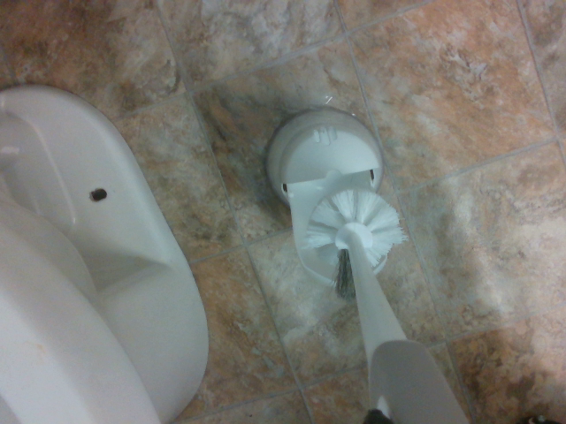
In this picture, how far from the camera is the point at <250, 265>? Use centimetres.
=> I'd estimate 65.9 cm.
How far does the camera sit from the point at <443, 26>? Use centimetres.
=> I'd say 60.6 cm.
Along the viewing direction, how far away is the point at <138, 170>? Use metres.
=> Looks like 0.643 m.
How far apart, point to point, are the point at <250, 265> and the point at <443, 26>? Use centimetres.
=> It's about 35.5 cm.
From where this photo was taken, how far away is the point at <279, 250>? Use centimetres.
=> That's 65.4 cm.
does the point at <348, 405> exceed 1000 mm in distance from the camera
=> no
